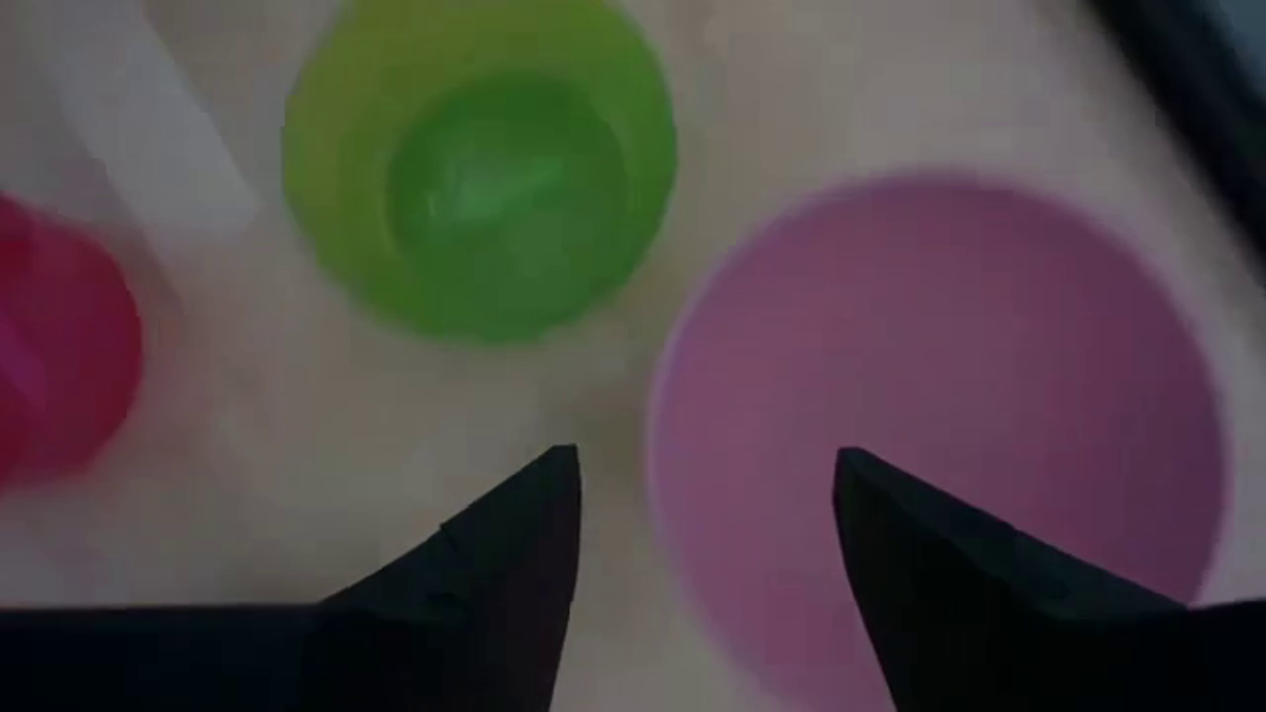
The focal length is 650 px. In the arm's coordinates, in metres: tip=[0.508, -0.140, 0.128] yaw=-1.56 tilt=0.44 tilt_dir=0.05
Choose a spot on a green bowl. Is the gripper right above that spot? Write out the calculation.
Green bowl: at (475, 169)
Spot straight below the gripper: (680, 446)
Offset right in the image ≈ -0.074 m
Offset up in the image ≈ 0.099 m
Image right, in the arm's axes = (cos(yaw), sin(yaw)) = (cos(-1.56), sin(-1.56)) = (0.011, -1.000)
Image up, in the arm's axes = (-sin(yaw), cos(yaw)) = (1.000, 0.011)
Move = offset right * image right + offset up * image up = -0.074 * (0.011, -1.000) + 0.099 * (1.000, 0.011) = (0.098, 0.075) m
Goal = tip + move = (0.508, -0.140) + (0.098, 0.075) = (0.606, -0.065) m
Length of the move = sqrt(0.098^2 + 0.075^2) = 0.123 m
Lined up (within 0.02 m)? 0.123 >= 0.02, so no
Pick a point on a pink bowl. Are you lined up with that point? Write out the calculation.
Pink bowl: at (950, 414)
Spot straight below the gripper: (680, 446)
Offset right in the image ≈ 0.091 m
Offset up in the image ≈ 0.009 m
Image right, in the arm's axes = (cos(yaw), sin(yaw)) = (cos(-1.56), sin(-1.56)) = (0.011, -1.000)
Image up, in the arm's axes = (-sin(yaw), cos(yaw)) = (1.000, 0.011)
Move = offset right * image right + offset up * image up = 0.091 * (0.011, -1.000) + 0.009 * (1.000, 0.011) = (0.010, -0.091) m
Goal = tip + move = (0.508, -0.140) + (0.010, -0.091) = (0.518, -0.231) m
Length of the move = sqrt(0.010^2 + (-0.091)^2) = 0.092 m
Lined up (within 0.02 m)? 0.092 >= 0.02, so no
